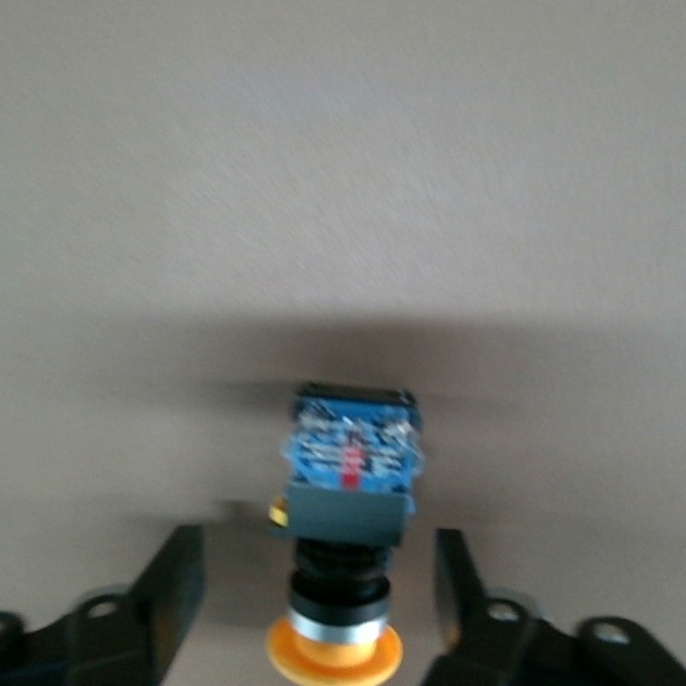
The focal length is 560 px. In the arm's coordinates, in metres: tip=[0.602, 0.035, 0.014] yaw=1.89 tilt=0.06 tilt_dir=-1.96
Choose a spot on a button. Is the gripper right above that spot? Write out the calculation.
Button: at (335, 638)
Spot straight below the gripper: (322, 555)
Offset right in the picture ≈ 0.004 m
Offset up in the picture ≈ -0.015 m
Picture right, in the arm's axes = (cos(yaw), sin(yaw)) = (cos(1.89), sin(1.89)) = (-0.314, 0.949)
Picture up, in the arm's axes = (-sin(yaw), cos(yaw)) = (-0.949, -0.314)
Move = offset right * picture right + offset up * picture up = 0.004 * (-0.314, 0.949) + (-0.015) * (-0.949, -0.314) = (0.013, 0.009) m
Target = tip + move = (0.602, 0.035) + (0.013, 0.009) = (0.615, 0.044) m
Distance to move = sqrt(0.013^2 + 0.009^2) = 0.016 m
Lined up (within 0.02 m)? 0.016 < 0.02, so yes
